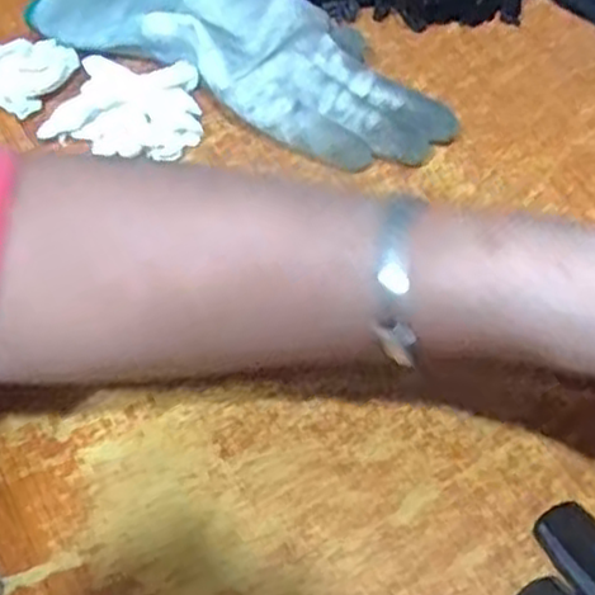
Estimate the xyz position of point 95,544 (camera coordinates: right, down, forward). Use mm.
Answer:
(-70, 86, 309)

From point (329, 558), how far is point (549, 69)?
277mm

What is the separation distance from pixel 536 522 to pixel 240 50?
0.828ft

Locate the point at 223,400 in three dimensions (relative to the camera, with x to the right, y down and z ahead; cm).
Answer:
(-2.8, 4.0, 34.1)

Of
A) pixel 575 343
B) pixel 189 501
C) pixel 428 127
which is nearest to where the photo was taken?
pixel 575 343

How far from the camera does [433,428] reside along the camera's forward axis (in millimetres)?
334

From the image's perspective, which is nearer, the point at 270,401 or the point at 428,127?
the point at 270,401

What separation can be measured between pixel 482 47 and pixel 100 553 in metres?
0.31

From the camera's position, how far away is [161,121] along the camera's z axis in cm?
40.9

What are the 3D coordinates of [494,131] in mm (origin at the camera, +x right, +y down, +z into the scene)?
(95, -80, 421)

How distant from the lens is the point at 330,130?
0.40 metres

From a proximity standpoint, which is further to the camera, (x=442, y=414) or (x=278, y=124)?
(x=278, y=124)

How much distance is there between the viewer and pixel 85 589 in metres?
0.30

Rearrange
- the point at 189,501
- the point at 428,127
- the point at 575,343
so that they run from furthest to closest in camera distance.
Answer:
the point at 428,127, the point at 189,501, the point at 575,343

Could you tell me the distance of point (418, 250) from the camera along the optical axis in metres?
0.26

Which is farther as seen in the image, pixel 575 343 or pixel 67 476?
pixel 67 476

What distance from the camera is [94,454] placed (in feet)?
1.08

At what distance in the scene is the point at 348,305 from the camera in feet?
0.84

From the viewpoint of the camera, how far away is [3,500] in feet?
1.05

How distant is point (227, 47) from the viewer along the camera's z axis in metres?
0.41

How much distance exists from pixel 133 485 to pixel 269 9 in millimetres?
242

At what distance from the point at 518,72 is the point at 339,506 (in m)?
0.25

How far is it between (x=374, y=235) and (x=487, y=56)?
0.770 feet
